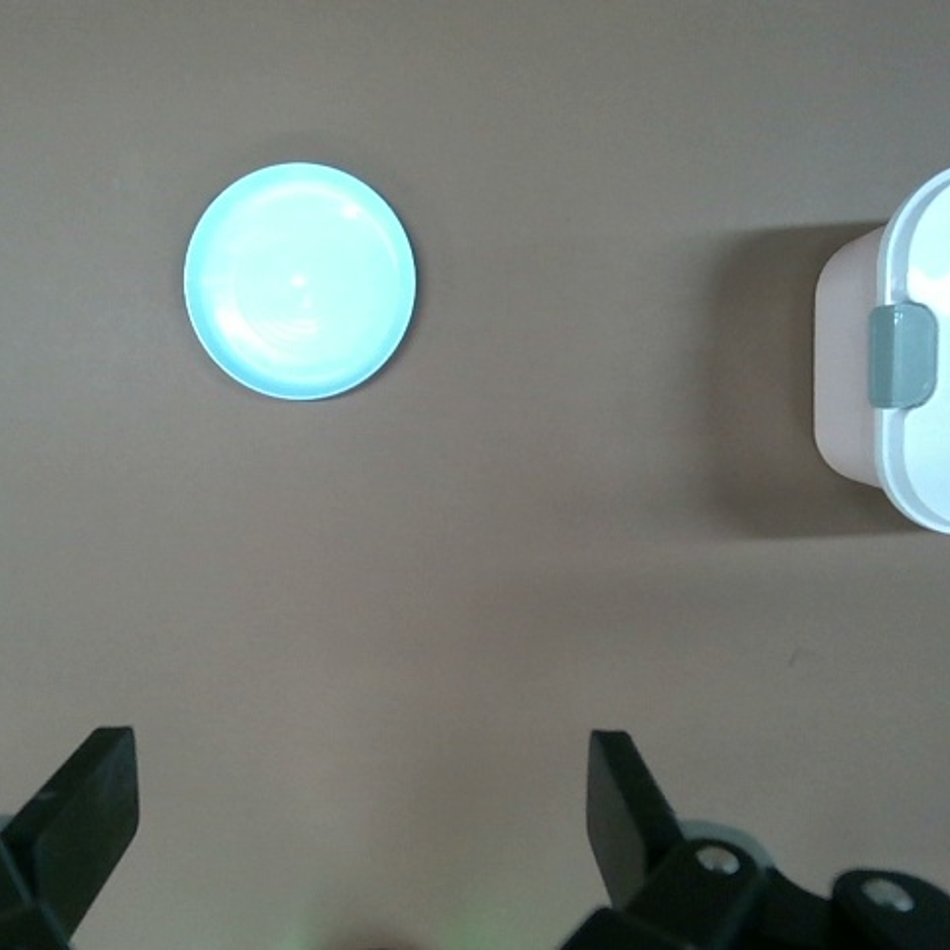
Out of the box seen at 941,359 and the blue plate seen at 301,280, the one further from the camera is the blue plate.
